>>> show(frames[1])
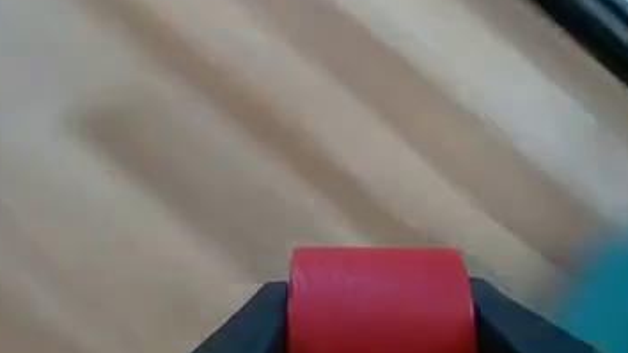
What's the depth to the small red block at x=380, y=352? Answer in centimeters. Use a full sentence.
Relative to the camera, the small red block at x=380, y=352 sits at a depth of 8.5 centimetres.

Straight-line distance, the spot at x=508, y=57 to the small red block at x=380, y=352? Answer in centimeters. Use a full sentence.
The distance separating the spot at x=508, y=57 and the small red block at x=380, y=352 is roughly 21.4 centimetres.

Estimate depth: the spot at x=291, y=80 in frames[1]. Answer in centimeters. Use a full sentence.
The camera sees the spot at x=291, y=80 in frames[1] at a depth of 24.4 centimetres.

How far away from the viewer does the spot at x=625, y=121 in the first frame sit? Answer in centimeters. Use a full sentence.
The depth of the spot at x=625, y=121 in the first frame is 27.1 centimetres.

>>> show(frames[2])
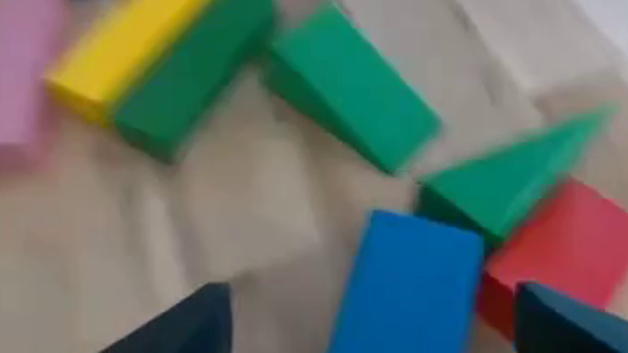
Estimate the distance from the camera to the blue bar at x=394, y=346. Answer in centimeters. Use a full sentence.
The blue bar at x=394, y=346 appears at a camera distance of 13.0 centimetres.

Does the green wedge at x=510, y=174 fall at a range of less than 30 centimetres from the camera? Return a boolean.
true

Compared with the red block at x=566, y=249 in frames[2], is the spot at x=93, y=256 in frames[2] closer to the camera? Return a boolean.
false

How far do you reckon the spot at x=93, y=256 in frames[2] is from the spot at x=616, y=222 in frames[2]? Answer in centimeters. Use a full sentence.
A string stretched from the spot at x=93, y=256 in frames[2] to the spot at x=616, y=222 in frames[2] would measure 15.7 centimetres.

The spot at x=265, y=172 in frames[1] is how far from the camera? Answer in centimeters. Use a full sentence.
The spot at x=265, y=172 in frames[1] is at a depth of 23.3 centimetres.

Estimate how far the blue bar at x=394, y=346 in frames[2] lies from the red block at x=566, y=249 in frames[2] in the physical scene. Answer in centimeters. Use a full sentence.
The distance of the red block at x=566, y=249 in frames[2] from the blue bar at x=394, y=346 in frames[2] is about 5.8 centimetres.

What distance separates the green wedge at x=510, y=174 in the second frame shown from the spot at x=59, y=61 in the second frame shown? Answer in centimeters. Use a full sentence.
The direct distance between the green wedge at x=510, y=174 in the second frame shown and the spot at x=59, y=61 in the second frame shown works out to 16.7 centimetres.

